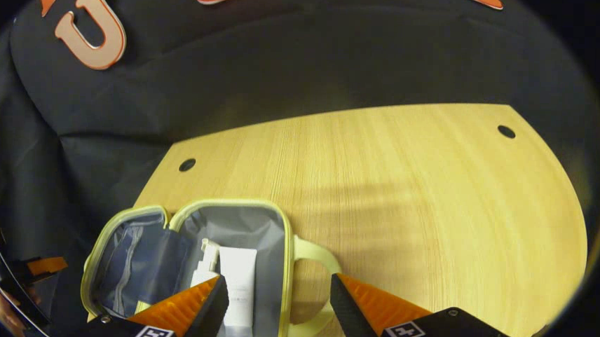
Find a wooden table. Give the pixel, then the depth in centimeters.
(418, 191), 35.5 centimeters
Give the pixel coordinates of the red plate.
I can't tell, because I don't see any red plate.
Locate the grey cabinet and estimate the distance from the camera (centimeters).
No grey cabinet in view, so I can't say.
